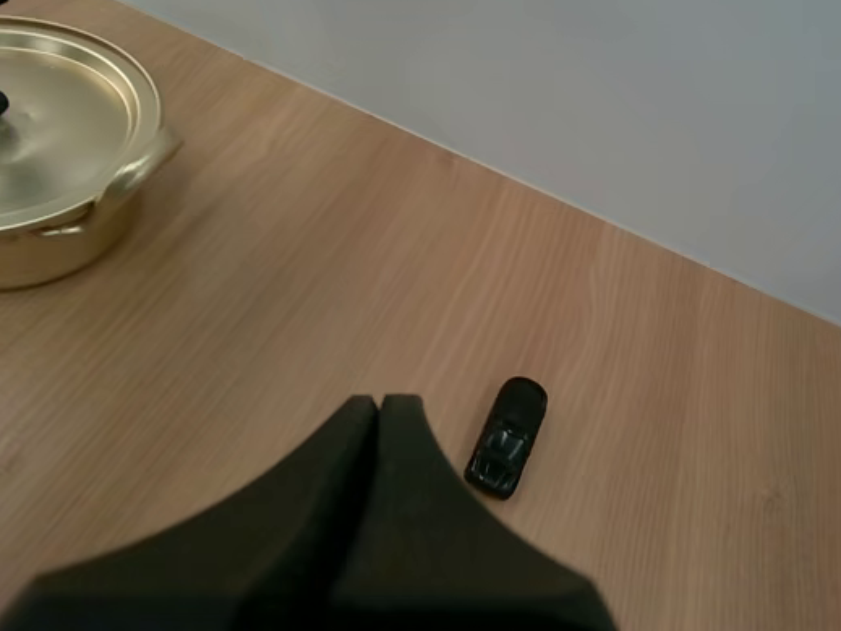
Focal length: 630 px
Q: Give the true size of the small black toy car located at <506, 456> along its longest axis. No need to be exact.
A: I'd say 65 millimetres.
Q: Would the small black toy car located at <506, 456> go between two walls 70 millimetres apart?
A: Yes
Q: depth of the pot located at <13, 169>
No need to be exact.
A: 294 millimetres or so.
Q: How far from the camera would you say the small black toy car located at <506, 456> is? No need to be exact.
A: Estimated at 322 millimetres.
